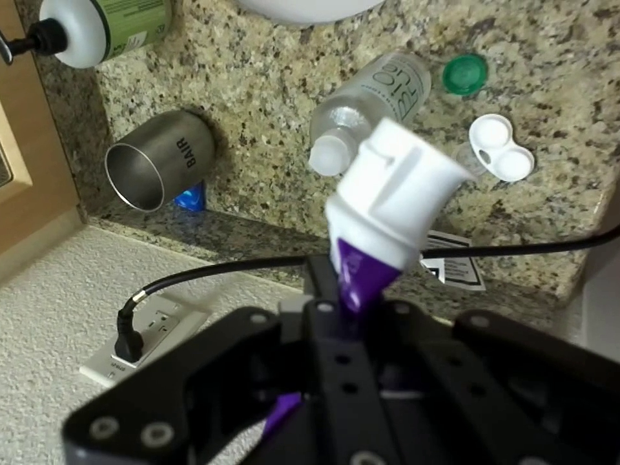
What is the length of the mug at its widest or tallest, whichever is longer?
4.9 in
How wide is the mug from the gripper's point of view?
3.2 in
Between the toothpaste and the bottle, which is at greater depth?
The bottle
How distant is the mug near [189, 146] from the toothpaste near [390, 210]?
15.7 in
